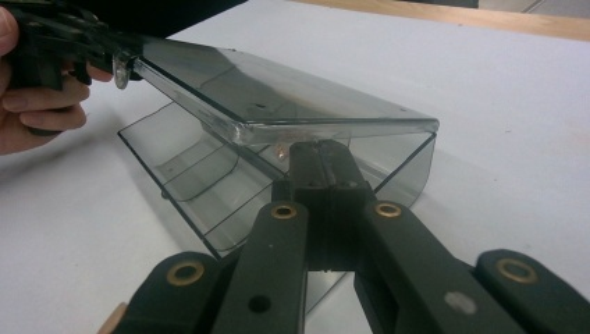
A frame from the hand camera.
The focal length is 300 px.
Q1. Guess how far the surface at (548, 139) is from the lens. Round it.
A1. 20 centimeters.

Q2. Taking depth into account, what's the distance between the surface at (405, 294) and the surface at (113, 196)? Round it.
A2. 25 centimeters.

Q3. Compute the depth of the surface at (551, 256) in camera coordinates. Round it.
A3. 15 centimeters.

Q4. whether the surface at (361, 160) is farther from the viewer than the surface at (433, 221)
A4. Yep.

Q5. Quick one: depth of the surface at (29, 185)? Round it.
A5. 27 centimeters.

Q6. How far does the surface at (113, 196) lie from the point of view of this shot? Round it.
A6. 24 centimeters.

